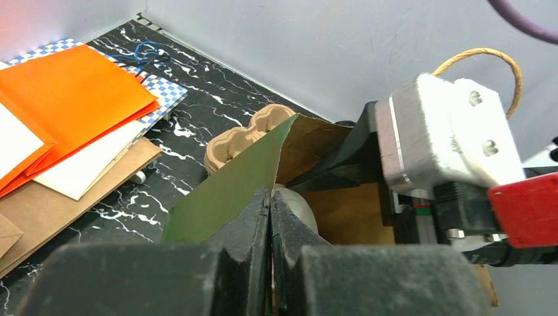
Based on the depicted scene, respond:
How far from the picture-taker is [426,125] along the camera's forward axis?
0.312 feet

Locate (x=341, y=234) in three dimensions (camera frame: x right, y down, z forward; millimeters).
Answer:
(75, 81, 315)

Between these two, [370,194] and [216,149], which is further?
[216,149]

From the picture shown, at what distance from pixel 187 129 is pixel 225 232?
0.492 meters

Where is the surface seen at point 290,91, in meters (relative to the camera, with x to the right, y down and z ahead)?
(0.042, -0.176, 0.728)

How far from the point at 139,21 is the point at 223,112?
363 mm

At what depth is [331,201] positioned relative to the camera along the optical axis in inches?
11.58

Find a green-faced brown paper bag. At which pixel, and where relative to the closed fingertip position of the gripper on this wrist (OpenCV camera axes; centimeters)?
(218, 198), offset (-3.6, 0.8, 4.6)

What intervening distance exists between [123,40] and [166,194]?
411 mm

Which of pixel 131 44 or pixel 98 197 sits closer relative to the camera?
pixel 98 197

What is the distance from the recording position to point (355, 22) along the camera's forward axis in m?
0.571

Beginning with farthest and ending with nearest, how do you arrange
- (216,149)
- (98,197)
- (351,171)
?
(216,149) > (98,197) > (351,171)

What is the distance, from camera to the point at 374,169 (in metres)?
0.215

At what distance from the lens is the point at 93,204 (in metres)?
0.377

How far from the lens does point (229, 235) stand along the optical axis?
0.085 m

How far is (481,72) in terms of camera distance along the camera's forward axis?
553 mm

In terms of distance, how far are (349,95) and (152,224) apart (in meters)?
0.510

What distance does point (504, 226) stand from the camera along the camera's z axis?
8.2cm

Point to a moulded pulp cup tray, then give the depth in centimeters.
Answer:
[231,139], 48.5 centimeters
